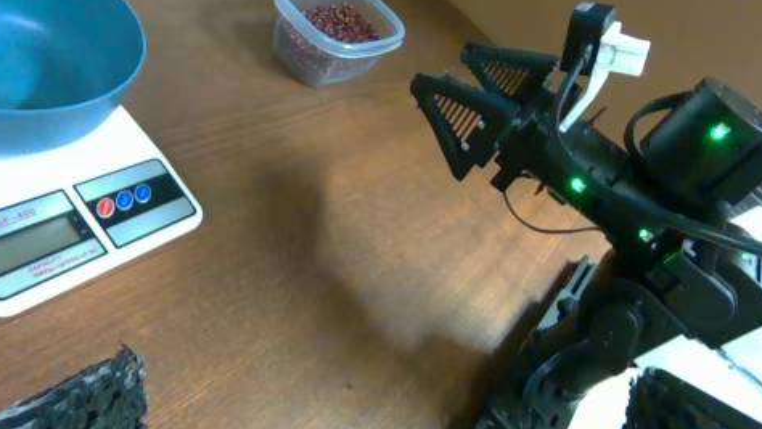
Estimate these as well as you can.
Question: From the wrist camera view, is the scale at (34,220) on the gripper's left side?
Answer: Yes

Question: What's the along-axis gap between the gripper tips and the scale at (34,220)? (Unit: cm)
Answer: Approx. 22.2 centimeters

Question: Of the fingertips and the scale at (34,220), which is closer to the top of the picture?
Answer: The scale at (34,220)

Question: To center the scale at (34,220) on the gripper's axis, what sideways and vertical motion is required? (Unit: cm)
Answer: 23.0 centimeters to the left, then 8.1 centimeters down

